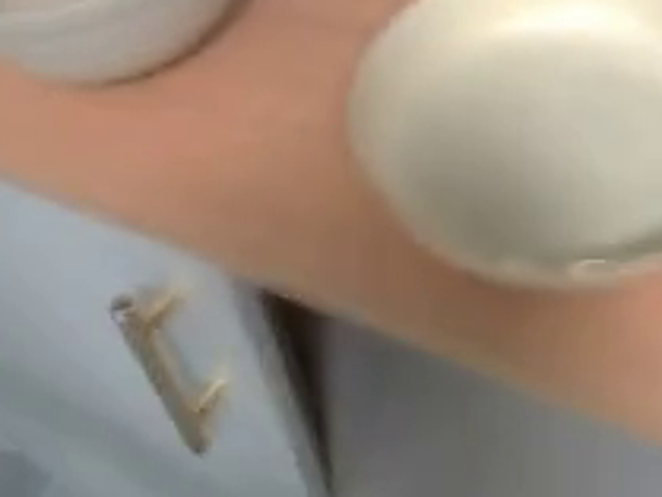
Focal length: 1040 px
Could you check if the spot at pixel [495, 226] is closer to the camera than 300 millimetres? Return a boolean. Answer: false
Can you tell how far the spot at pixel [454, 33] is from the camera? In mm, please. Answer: 420
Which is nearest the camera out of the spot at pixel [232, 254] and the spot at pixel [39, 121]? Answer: spot at pixel [232, 254]
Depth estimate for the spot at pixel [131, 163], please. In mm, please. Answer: 413
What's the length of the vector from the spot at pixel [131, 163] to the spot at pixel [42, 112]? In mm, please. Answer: 58
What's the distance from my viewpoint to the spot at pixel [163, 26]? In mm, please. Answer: 411
